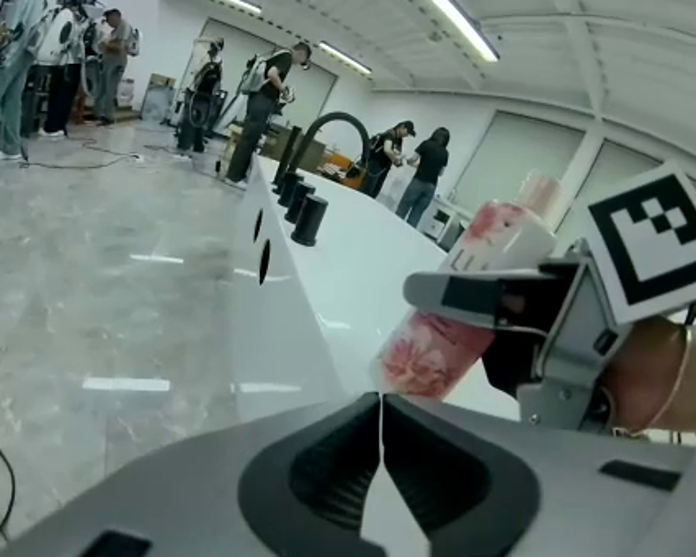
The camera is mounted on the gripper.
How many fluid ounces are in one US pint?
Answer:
There are 16 US fluid ounces in one US pint.
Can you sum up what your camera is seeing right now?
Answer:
I see a bright room with a shiny floor, several people standing in the background, a white table with black cylinders on it, and a gripper with a black-and-white marker holding a pink and white floral bottle.
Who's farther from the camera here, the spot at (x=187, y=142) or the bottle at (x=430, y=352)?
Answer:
The spot at (x=187, y=142)
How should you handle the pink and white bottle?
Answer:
Grip it firmly but gently around its body and keep it upright when setting it down.
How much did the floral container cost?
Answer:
I can't tell its price from the photo.
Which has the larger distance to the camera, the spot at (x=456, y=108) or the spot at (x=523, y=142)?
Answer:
The spot at (x=456, y=108)
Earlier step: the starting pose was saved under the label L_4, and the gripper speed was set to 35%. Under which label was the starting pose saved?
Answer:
The starting pose was saved under the label L_4.
